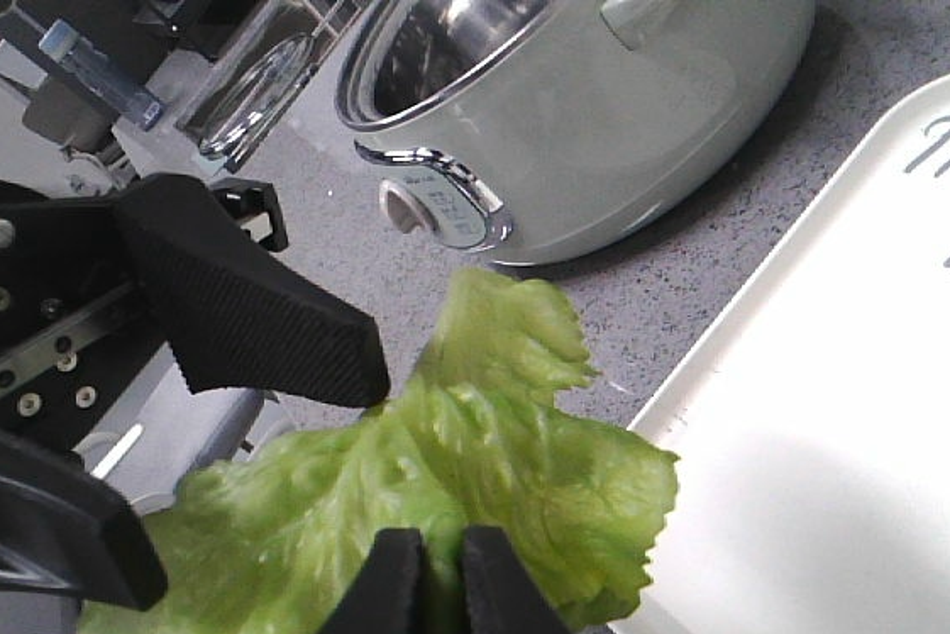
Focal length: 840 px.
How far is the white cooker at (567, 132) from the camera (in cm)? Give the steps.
Actual size ~ 18.2 cm
Edge pixels: (356, 132), (749, 132)
Size in pixels = 749 - 356 = 393 px
Distance from the camera = focal length * actual size / size in pixels = 840 * 18.2 / 393 = 38.9 cm
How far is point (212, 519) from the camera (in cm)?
15.6
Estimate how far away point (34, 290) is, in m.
0.19
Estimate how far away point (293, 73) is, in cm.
113.8
